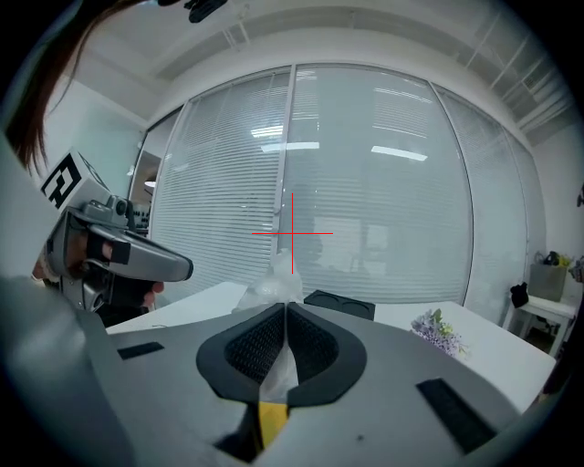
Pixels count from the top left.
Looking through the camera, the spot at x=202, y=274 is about 69 cm away.
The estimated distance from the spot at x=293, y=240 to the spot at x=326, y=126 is 60 cm.
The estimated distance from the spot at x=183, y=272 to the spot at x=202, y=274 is 74 cm.
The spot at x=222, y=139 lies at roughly 71 cm from the camera.
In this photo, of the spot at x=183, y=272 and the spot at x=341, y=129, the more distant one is the spot at x=341, y=129.
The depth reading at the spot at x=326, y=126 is 59 cm.
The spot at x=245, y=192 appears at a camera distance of 66 cm.
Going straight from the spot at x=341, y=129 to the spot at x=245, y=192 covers 58 cm.
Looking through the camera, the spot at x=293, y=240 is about 60 cm away.
